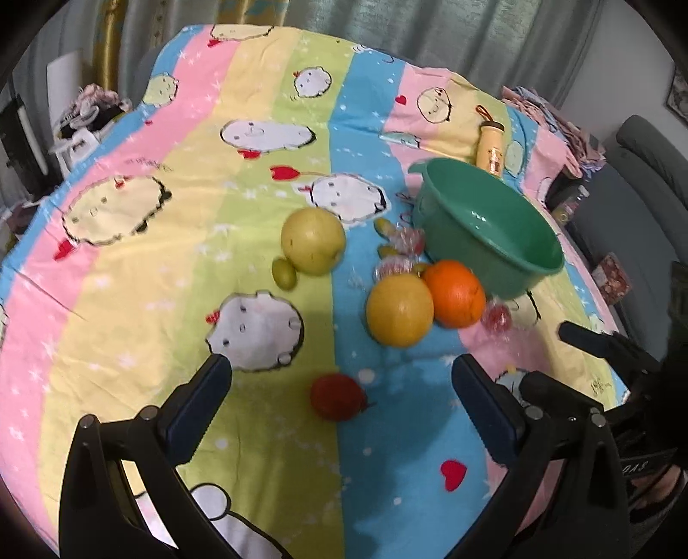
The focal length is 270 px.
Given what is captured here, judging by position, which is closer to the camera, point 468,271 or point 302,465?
point 302,465

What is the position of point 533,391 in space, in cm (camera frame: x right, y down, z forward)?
(10.1, 5.9, 10.6)

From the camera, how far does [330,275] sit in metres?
0.236

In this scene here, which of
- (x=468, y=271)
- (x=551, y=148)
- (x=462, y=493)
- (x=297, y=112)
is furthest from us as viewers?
(x=551, y=148)

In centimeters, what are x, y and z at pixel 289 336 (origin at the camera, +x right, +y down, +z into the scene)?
(-4.1, 4.1, 18.9)

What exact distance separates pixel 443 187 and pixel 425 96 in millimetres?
313

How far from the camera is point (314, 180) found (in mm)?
325

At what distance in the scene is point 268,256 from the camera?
0.759 ft

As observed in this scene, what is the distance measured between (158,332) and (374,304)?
165 mm

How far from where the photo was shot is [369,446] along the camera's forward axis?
0.485 ft

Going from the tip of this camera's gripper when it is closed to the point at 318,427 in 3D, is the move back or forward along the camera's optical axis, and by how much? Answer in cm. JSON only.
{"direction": "forward", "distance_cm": 2.0}

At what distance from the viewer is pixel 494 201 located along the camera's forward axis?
1.114ft

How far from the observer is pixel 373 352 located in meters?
0.198

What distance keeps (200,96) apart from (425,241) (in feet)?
1.737

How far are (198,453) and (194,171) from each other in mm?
314

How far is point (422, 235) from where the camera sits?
26.0 centimetres

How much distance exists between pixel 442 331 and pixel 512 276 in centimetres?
8.8

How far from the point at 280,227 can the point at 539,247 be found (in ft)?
1.092

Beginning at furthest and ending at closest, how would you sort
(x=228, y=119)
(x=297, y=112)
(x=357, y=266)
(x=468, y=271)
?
1. (x=297, y=112)
2. (x=228, y=119)
3. (x=357, y=266)
4. (x=468, y=271)

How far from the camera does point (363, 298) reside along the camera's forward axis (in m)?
0.229

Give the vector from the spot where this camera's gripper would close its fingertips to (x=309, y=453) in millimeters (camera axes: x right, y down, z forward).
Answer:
(-22, 73, 7)

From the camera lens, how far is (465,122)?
1.669ft

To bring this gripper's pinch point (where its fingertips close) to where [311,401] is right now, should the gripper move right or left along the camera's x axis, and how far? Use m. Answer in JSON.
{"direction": "left", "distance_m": 0.021}

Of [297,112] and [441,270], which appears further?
[297,112]

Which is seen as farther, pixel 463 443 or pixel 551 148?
pixel 551 148

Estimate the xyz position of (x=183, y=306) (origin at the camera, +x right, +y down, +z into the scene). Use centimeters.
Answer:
(-12.6, 2.0, 17.8)

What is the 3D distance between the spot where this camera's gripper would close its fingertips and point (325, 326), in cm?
7.5
